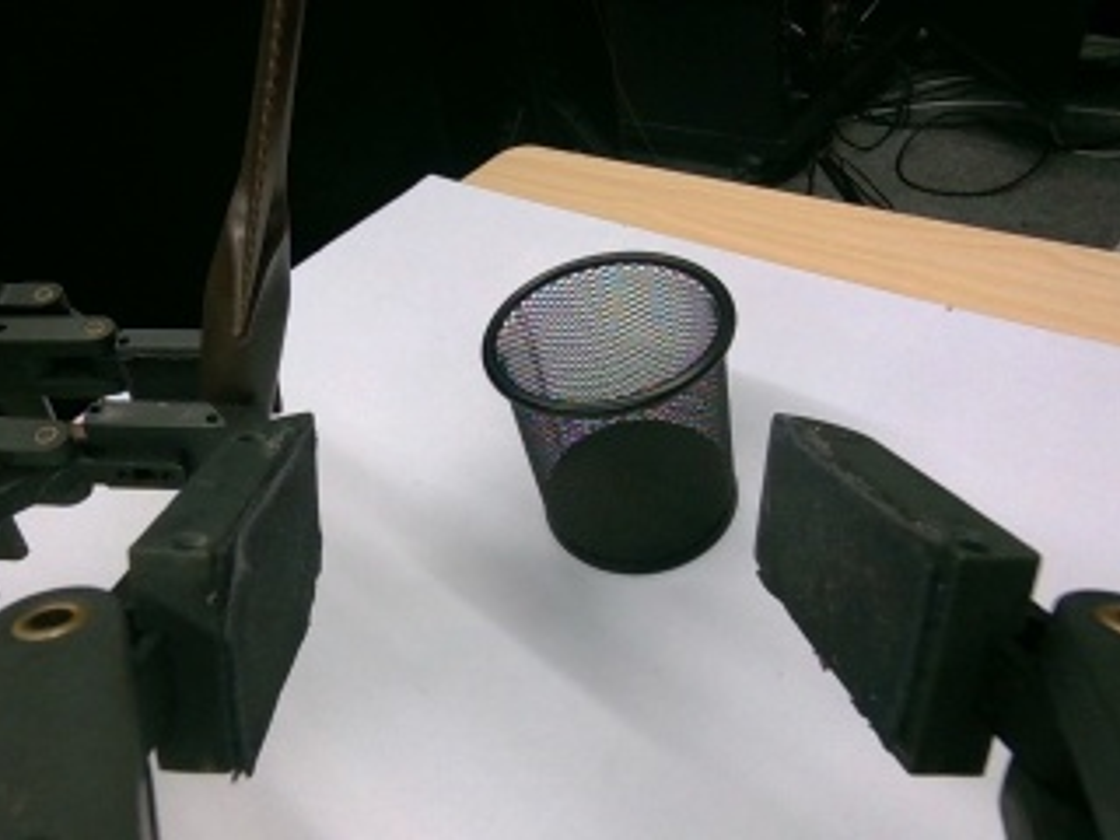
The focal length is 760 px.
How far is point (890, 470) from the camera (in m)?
0.073
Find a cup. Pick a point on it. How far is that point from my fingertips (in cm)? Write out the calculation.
Where the fingertips would meet: pixel (534, 463), depth ≈ 11.2 cm
Cup: pixel (607, 341), depth ≈ 32.1 cm
Forward = object depth - fingertip depth = 32.1 - 11.2 = 20.9 cm
Right of the fingertips ≈ 4.7 cm
Down from the fingertips ≈ -3.9 cm
Total distance = √(forward² + right² + down²) = √(20.9² + 4.7² + (-3.9)²) = 21.8 cm
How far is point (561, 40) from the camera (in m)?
1.471
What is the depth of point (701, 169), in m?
1.683
